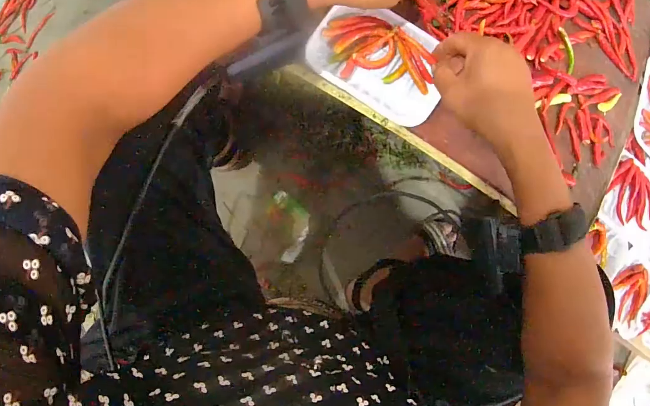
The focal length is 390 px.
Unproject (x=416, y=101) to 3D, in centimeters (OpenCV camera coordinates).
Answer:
(9.0, -9.9, 36.0)

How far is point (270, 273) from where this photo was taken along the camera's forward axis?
664 mm

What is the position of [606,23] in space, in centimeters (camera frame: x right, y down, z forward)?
(34.5, -21.6, 33.3)

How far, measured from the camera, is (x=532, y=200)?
247 millimetres

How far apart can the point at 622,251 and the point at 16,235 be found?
23.10 inches

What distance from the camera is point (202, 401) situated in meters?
0.170

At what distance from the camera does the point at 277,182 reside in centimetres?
65.4

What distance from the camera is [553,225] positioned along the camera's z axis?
24.5 centimetres

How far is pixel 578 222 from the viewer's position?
0.243m

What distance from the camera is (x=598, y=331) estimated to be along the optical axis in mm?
221

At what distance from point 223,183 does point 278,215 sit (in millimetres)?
111

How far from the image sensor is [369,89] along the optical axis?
1.184 feet

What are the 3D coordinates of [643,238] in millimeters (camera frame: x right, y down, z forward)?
(435, 47, 386)

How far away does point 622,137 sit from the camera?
13.97 inches
